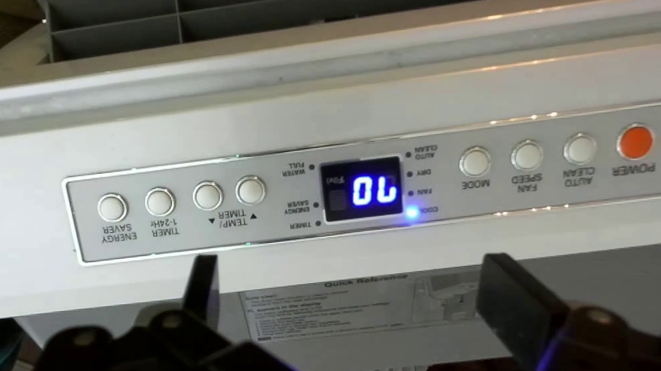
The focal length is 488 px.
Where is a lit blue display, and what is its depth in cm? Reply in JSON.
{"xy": [362, 190], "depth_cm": 25.2}
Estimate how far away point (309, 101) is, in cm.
24.3
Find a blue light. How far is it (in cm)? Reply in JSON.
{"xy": [412, 212], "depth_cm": 25.4}
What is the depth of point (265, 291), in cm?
29.5
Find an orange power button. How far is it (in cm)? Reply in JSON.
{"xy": [636, 142], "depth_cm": 24.2}
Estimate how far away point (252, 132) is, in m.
0.25
